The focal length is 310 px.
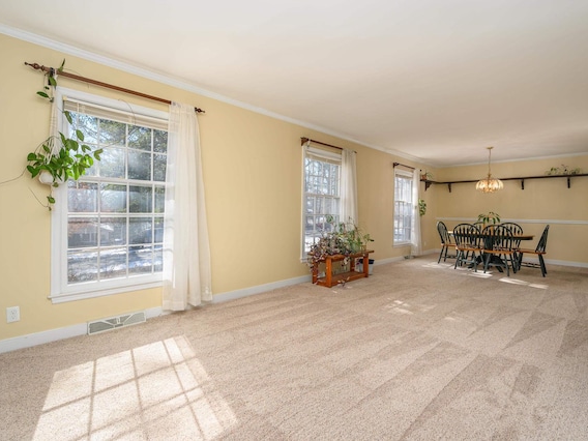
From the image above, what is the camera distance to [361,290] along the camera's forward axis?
4504 millimetres

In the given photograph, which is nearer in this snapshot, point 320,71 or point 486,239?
point 320,71

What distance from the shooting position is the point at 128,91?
10.4 feet

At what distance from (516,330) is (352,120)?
3.48m

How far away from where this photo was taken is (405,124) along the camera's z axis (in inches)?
194

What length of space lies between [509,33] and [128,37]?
3115 millimetres

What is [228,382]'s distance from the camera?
211 cm

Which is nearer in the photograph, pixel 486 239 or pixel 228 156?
pixel 228 156

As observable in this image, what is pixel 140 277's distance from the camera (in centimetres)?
332

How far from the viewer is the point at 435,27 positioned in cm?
235

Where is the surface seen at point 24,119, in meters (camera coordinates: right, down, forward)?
(-2.22, -0.83, 2.67)

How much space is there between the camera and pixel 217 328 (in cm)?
306

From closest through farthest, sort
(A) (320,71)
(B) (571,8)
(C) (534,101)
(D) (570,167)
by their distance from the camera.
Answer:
(B) (571,8) → (A) (320,71) → (C) (534,101) → (D) (570,167)

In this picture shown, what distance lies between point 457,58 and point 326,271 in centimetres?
318

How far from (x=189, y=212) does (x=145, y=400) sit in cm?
198

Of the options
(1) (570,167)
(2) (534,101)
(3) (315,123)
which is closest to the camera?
(2) (534,101)

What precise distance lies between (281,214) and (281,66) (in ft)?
7.04

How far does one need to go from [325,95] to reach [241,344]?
2.97m

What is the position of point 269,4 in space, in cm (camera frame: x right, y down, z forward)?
(-17, -152, 219)

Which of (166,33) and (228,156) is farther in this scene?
(228,156)

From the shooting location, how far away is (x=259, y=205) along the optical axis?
4388 mm

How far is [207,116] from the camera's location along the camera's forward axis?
3.82 m

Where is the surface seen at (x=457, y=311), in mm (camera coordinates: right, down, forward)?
(1904, 1057, 3529)
